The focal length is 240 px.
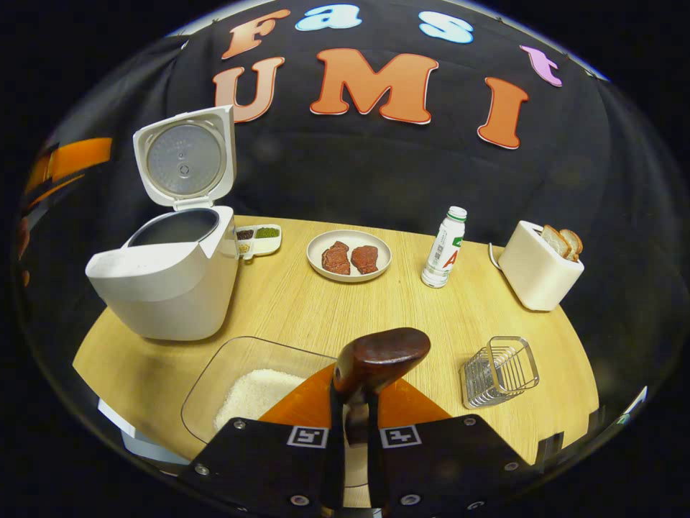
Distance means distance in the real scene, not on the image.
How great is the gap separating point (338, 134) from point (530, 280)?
68.6 cm

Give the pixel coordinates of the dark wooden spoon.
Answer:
(378, 356)

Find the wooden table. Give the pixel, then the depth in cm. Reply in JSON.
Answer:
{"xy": [292, 302], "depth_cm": 42.3}

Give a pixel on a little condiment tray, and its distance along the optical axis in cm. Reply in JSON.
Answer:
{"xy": [259, 239], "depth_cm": 59.6}

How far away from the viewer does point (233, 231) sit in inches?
17.07

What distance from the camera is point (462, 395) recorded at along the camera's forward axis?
255 millimetres

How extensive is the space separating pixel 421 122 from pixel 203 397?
2.789 feet

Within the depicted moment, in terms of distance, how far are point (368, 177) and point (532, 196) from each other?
59.6cm

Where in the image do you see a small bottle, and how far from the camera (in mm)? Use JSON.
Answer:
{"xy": [444, 247], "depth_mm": 428}

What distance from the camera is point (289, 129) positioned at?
606mm

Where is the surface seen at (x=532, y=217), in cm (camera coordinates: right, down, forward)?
(68.7, -17.8, 62.5)

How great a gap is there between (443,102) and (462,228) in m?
0.46

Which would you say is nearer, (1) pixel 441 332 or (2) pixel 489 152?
(1) pixel 441 332

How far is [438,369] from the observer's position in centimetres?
30.1

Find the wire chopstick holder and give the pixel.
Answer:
(499, 371)

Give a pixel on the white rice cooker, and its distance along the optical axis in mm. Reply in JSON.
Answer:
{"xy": [166, 277], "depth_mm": 216}

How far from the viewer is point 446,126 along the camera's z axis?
523 mm

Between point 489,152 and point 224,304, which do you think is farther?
point 489,152

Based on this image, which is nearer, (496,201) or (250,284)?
(250,284)

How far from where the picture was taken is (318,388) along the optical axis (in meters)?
0.10

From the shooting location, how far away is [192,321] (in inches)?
10.70

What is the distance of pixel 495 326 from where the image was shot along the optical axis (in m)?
0.37

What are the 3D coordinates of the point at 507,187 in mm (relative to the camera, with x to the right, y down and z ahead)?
(536, -275, 589)
